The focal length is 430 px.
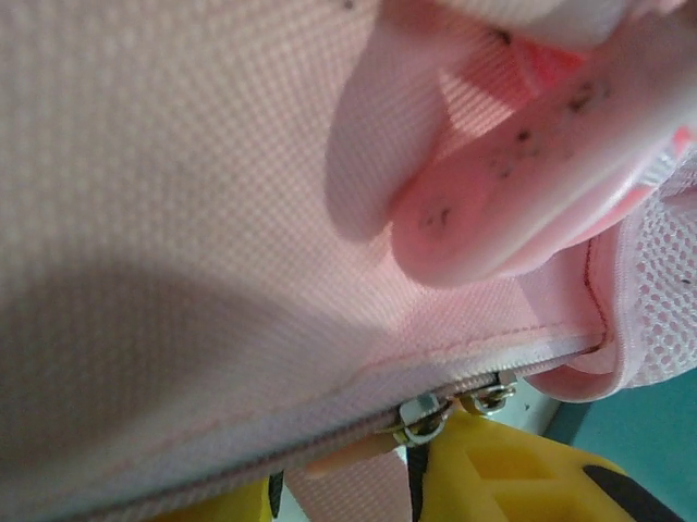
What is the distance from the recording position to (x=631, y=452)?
0.165 m

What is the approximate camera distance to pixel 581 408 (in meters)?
0.165

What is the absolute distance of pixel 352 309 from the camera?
0.069m

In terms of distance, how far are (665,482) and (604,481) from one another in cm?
15.1

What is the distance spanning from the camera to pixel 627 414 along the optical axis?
167mm

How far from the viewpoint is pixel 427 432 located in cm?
7.1

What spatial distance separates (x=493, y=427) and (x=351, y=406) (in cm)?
2.8

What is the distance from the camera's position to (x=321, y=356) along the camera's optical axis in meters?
0.067

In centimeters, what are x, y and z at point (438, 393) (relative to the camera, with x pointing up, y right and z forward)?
(-2.2, 1.7, 7.3)

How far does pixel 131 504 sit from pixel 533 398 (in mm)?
159

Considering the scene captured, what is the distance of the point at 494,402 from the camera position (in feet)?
0.267

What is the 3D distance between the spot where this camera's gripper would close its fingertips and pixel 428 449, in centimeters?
2.6

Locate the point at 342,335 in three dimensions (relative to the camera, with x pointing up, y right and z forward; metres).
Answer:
(-0.011, 0.000, 0.069)

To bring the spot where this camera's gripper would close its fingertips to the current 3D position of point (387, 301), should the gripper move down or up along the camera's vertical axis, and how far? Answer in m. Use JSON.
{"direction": "up", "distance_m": 0.028}

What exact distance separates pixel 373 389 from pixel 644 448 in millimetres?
159

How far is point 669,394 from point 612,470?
0.482 feet

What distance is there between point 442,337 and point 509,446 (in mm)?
21

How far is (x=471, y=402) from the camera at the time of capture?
0.079 meters

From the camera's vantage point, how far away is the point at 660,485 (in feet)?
0.546

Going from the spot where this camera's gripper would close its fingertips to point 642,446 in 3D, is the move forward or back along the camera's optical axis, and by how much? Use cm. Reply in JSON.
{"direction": "forward", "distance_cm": 7.3}

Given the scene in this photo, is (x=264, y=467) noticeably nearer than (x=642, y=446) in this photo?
Yes

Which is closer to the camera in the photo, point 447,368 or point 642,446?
point 447,368

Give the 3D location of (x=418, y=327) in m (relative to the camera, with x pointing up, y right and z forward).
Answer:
(-0.011, 0.013, 0.074)

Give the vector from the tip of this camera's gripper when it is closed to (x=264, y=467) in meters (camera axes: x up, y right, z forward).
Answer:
(0.007, -0.011, -0.036)
